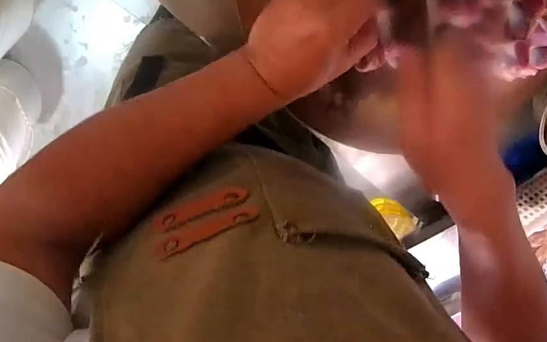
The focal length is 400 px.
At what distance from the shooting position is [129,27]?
108.1 centimetres

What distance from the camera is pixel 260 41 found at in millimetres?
286

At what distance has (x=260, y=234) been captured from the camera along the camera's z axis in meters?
0.21

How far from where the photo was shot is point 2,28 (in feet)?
2.54

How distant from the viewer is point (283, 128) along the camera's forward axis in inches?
14.00

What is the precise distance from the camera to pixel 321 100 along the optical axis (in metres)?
0.38

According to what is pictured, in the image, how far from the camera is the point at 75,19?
102.4cm

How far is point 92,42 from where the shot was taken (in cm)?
110.9

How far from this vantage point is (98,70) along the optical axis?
46.80 inches
